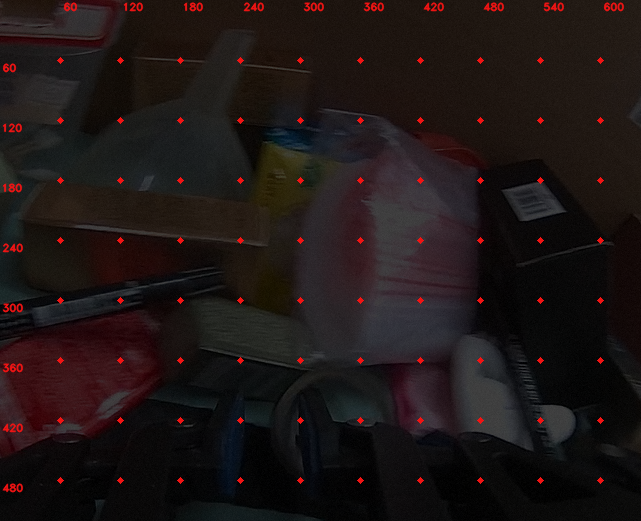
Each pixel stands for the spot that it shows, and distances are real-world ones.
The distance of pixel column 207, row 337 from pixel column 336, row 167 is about 0.078 meters.
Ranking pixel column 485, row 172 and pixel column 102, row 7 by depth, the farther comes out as pixel column 485, row 172.
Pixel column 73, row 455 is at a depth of 0.082 meters.
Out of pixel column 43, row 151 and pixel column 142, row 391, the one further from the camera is pixel column 43, row 151.
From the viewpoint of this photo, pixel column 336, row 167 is 0.189 meters away.
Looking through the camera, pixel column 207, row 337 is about 0.155 meters away.
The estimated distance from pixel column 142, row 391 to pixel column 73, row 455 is 0.077 meters.
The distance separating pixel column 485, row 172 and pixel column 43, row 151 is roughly 0.228 meters.
